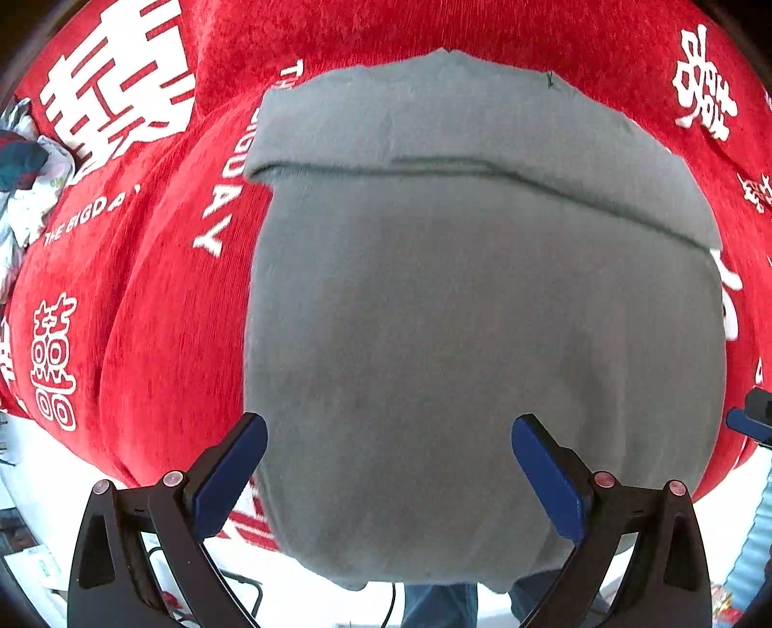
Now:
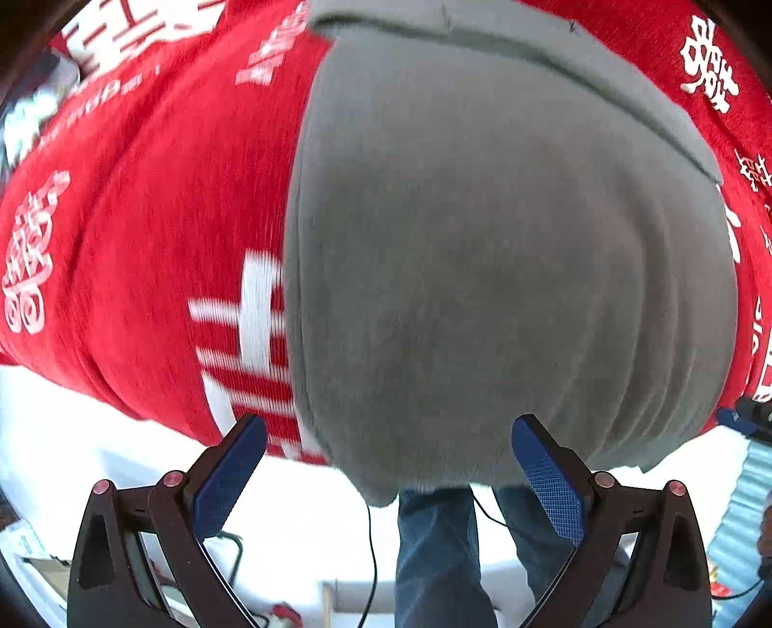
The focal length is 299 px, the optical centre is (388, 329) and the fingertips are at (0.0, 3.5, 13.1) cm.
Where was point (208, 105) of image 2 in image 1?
[175, 272]
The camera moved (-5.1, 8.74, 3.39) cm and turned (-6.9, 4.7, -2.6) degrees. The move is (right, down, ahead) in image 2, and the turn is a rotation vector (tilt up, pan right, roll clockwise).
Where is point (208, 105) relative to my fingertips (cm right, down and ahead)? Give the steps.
Same point in image 1: (175, 272)
Lens distortion: too large to triangulate
Depth by eye ≈ 13.8 cm
Right of the camera ≈ -12.9 cm
Down from the camera ≈ -16.0 cm
Offset = (right, down, depth) − fingertips = (-12.9, -16.0, 13.8) − (0.0, 3.5, 13.1) = (-12.9, -19.5, 0.7) cm
Between the fingers? no
